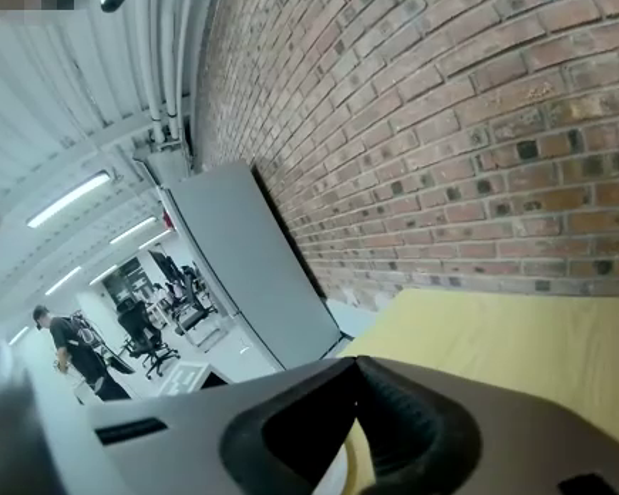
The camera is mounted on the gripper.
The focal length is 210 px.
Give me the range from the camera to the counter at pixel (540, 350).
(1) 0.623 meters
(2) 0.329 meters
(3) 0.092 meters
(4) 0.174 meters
(4) 0.174 meters
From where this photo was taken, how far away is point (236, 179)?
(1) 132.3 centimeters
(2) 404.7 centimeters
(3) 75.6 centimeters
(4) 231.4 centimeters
(1) 132.3 centimeters
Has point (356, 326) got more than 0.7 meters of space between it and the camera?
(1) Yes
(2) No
(1) Yes
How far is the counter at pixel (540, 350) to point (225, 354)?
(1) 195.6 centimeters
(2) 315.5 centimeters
(2) 315.5 centimeters
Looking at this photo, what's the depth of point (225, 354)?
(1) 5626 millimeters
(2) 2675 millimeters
(2) 2675 millimeters
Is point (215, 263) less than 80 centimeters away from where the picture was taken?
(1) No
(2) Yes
(1) No
